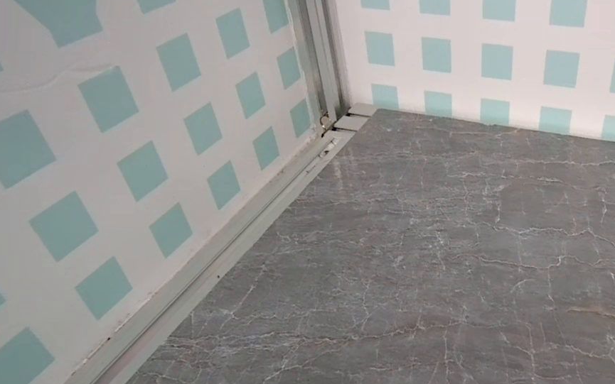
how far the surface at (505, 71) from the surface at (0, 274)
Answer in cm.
38.7 centimetres.
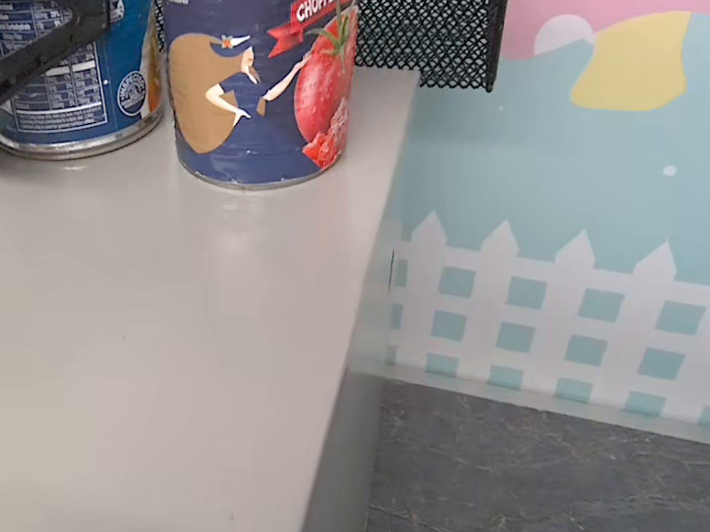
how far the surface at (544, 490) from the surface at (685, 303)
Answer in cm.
19.0 centimetres.
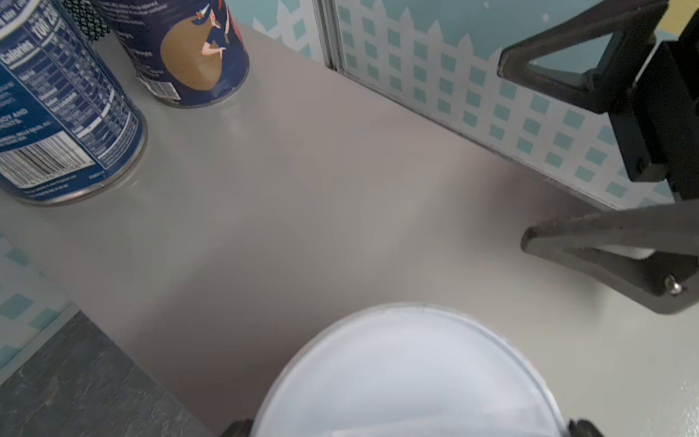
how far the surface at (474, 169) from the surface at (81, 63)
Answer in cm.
22.0 centimetres.
